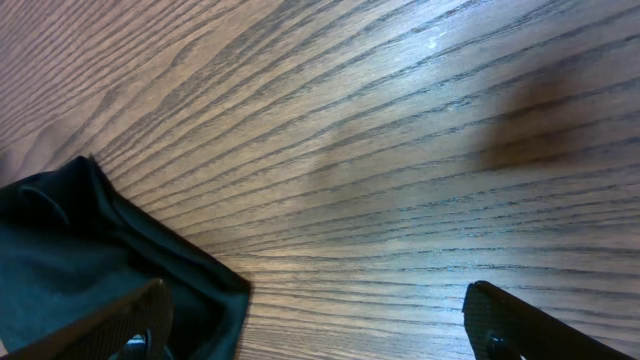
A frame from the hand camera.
From this vantage point, how far off is the spot at pixel column 389, row 295 in millimeters? No need to be exact.
161 mm

Does the spot at pixel column 309, row 168 fall at a range of less than 400 mm from the camera?
yes

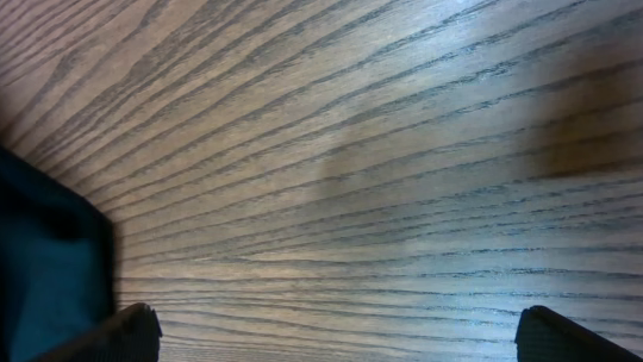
From this vantage point, how far off is the spot at pixel column 223, row 237 in millimeters? No need to be exact.
193 mm

Does the spot at pixel column 318, row 231 fall at a range of less than 70 mm from the camera?
no

